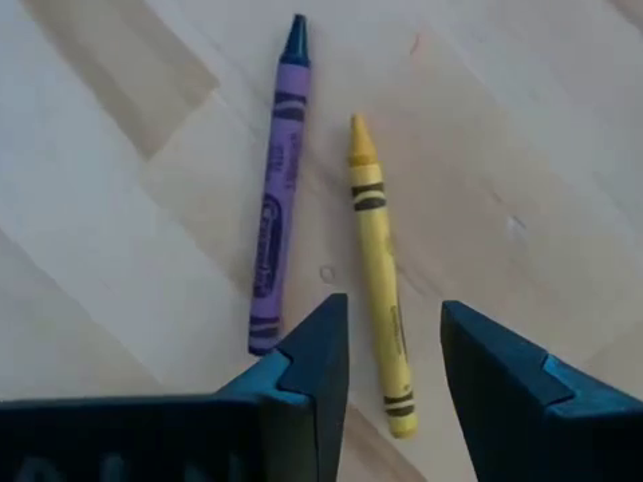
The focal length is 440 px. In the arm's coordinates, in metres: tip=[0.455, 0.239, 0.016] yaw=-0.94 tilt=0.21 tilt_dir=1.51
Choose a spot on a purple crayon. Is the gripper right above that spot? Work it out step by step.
Purple crayon: pixel (273, 189)
Spot straight below the gripper: (408, 295)
Gap right in the image ~ -0.036 m
Gap up in the image ~ 0.030 m
Image right, in the arm's axes = (cos(yaw), sin(yaw)) = (cos(-0.94), sin(-0.94)) = (0.590, -0.808)
Image up, in the arm's axes = (-sin(yaw), cos(yaw)) = (0.808, 0.590)
Move = gap right * image right + gap up * image up = -0.036 * (0.590, -0.808) + 0.030 * (0.808, 0.590) = (0.003, 0.047) m
New position = tip + move = (0.455, 0.239) + (0.003, 0.047) = (0.458, 0.286) m
Length of the move = sqrt(0.003**2 + 0.047**2) = 0.047 m
Lined up (within 0.02 m)? 0.047 >= 0.02, so no
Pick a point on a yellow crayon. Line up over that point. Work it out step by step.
Yellow crayon: pixel (377, 273)
Spot straight below the gripper: (408, 295)
Gap right in the image ~ -0.008 m
Gap up in the image ~ 0.007 m
Image right, in the arm's axes = (cos(yaw), sin(yaw)) = (cos(-0.94), sin(-0.94)) = (0.590, -0.808)
Image up, in the arm's axes = (-sin(yaw), cos(yaw)) = (0.808, 0.590)
Move = gap right * image right + gap up * image up = -0.008 * (0.590, -0.808) + 0.007 * (0.808, 0.590) = (0.001, 0.011) m
New position = tip + move = (0.455, 0.239) + (0.001, 0.011) = (0.456, 0.250) m
Length of the move = sqrt(0.001**2 + 0.011**2) = 0.011 m
Lined up before moving (within 0.02 m)? 0.011 < 0.02, so yes
